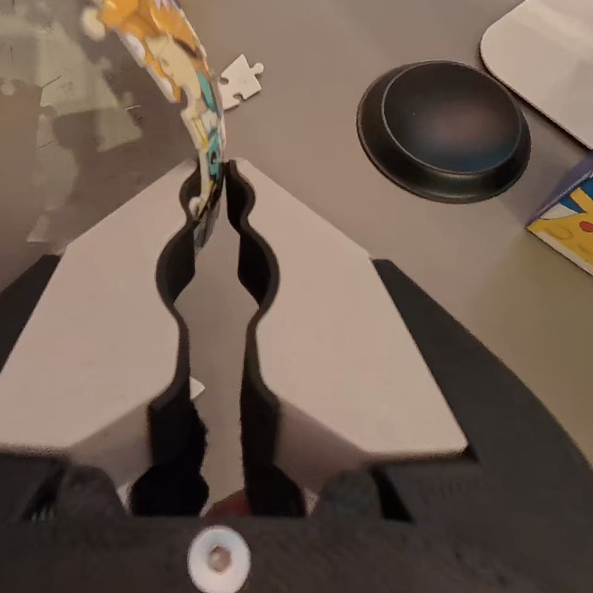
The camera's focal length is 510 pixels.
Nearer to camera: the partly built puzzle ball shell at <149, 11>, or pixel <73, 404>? pixel <73, 404>
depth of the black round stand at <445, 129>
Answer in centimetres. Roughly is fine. 27 centimetres
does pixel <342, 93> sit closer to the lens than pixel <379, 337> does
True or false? false
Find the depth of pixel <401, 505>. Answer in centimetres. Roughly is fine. 7 centimetres
